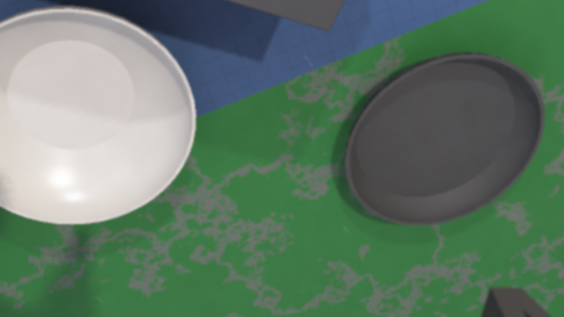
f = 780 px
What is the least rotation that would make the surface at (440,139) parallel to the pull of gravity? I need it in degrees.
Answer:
About 90°.
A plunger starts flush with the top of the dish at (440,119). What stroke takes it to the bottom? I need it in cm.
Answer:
About 1.9 centimetres.
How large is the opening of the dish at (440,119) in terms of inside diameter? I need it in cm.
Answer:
About 14.3 centimetres.
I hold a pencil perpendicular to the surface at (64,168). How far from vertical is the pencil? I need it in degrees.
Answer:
About 32°.
